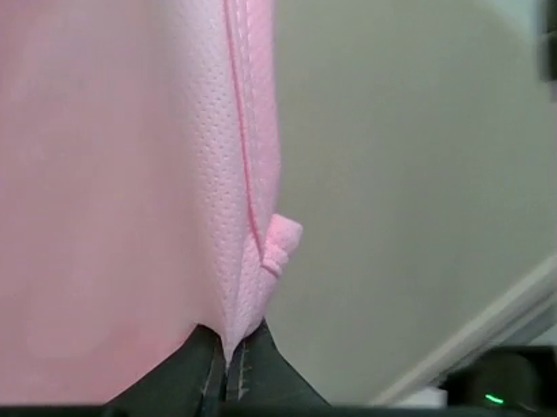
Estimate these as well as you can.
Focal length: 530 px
camera to pixel x=160, y=366 distance pls
(Unit: cm)
Approx. 9.5 cm.
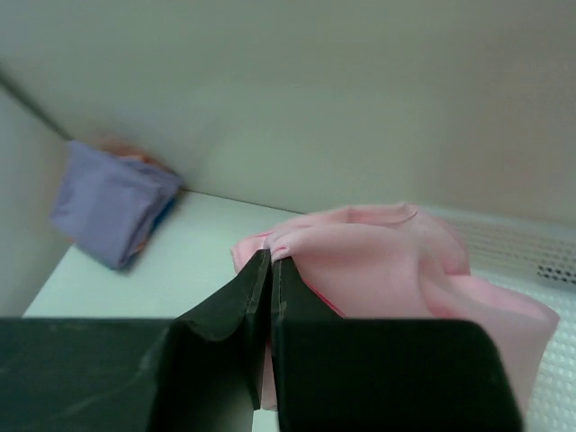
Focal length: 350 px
camera to pixel x=309, y=297 distance pls
(Unit: cm)
Approx. 9.4 cm.
